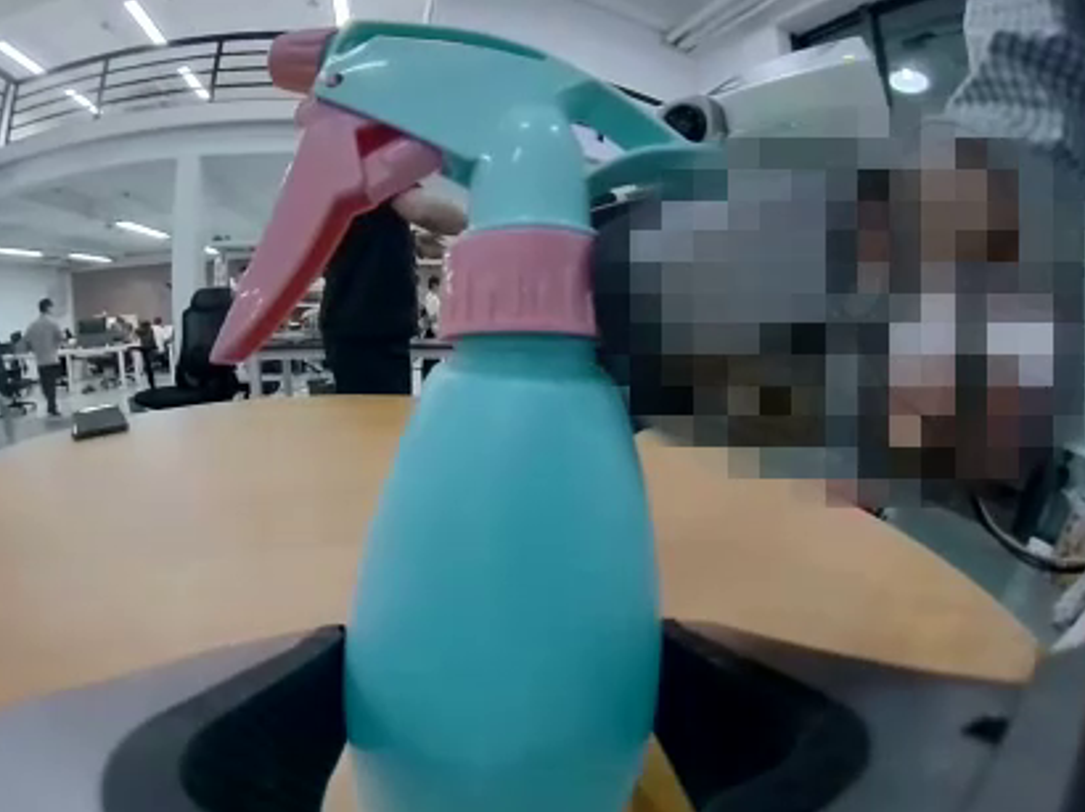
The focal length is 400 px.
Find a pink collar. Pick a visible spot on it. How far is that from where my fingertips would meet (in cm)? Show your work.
Where the fingertips would meet: pixel (515, 619), depth ≈ 11.0 cm
Pink collar: pixel (512, 281), depth ≈ 6.5 cm
Forward = object depth - fingertip depth = 6.5 - 11.0 = -4.5 cm
Right of the fingertips ≈ -0.4 cm
Down from the fingertips ≈ -8.0 cm
Distance = sqrt(forward^2 + right^2 + down^2) = sqrt((-4.5)^2 + (-0.4)^2 + (-8.0)^2) = 9.2 cm
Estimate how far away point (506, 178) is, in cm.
6.6
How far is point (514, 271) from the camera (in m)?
0.07
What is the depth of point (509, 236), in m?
0.06
